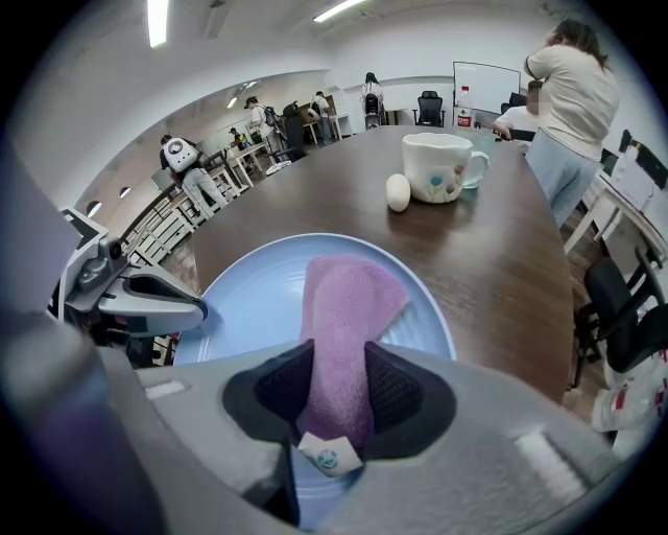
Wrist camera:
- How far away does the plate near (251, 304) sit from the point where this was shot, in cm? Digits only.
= 16.4
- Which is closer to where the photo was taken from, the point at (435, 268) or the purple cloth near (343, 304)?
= purple cloth near (343, 304)
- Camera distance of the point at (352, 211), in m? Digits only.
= 0.246
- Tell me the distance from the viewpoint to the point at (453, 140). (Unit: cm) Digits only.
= 16.7
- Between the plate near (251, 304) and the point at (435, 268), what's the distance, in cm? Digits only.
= 20.5
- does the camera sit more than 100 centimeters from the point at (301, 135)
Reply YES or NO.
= YES
